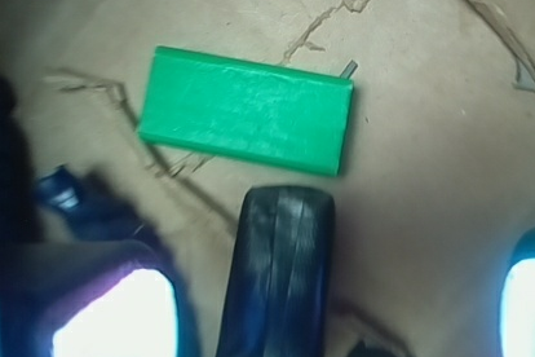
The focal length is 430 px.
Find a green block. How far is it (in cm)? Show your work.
Location: (277, 115)
Opposite edges: (146, 92), (346, 128)
Size in pixels = √((346 − 146)² + (128 − 92)²) = 203 px
Physical size ≈ 6.0 cm
Depth = focal length × physical size ÷ size in pixels = 430 × 6.0 ÷ 203 = 12.7 cm
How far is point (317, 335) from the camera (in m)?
0.091
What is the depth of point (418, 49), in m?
0.133
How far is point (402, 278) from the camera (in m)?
0.134
